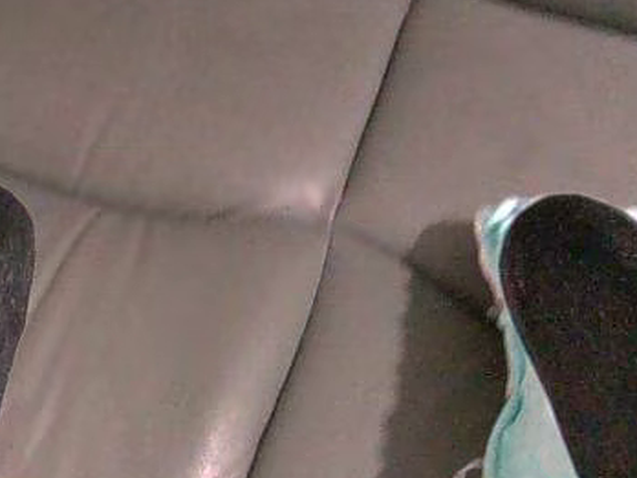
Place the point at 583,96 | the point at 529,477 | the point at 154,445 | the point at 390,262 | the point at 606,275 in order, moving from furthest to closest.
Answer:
the point at 583,96, the point at 390,262, the point at 154,445, the point at 529,477, the point at 606,275

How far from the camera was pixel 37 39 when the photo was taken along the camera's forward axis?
0.52m

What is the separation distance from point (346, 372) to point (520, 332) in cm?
31.6

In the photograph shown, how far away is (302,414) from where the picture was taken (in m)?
0.40

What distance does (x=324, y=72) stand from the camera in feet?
1.84

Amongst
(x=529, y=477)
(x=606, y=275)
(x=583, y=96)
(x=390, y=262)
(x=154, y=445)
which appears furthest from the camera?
(x=583, y=96)

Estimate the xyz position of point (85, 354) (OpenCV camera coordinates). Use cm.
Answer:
(-12.3, 6.1, 38.7)

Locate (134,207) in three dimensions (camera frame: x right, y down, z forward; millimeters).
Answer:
(-120, -20, 476)

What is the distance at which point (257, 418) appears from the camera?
1.278 feet

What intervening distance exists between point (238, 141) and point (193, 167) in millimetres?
38

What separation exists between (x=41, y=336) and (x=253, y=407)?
4.66 inches

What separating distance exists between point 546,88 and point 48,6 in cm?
38.9

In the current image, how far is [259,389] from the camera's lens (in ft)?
1.30

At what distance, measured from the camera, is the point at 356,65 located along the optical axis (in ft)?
1.88

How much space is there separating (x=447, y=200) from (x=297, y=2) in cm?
22.0

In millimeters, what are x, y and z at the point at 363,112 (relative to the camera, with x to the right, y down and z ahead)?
(32, -92, 546)

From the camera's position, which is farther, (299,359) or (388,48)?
(388,48)

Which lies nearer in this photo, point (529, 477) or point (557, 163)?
point (529, 477)

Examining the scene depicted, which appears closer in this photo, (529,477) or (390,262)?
(529,477)

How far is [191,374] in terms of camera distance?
39.2 cm

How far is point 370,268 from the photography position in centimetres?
46.6

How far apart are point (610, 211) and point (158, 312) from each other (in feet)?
1.12

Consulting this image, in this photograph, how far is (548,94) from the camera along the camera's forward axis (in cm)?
58.2
